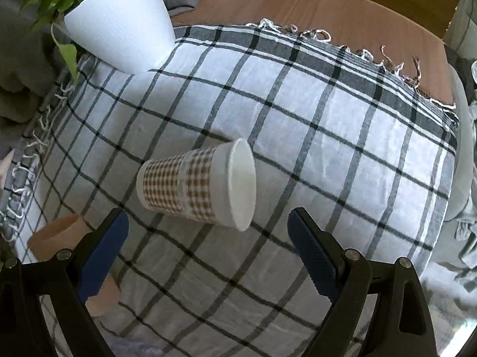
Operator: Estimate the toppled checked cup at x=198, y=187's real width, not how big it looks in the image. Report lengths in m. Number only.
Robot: 0.059
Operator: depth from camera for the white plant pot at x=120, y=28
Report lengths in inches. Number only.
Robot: 8.1
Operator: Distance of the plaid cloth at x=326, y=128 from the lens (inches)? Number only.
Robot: 7.6
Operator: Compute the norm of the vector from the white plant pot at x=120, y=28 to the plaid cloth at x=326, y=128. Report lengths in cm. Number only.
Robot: 25.7
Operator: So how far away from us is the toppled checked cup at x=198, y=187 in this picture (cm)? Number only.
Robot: 15.0
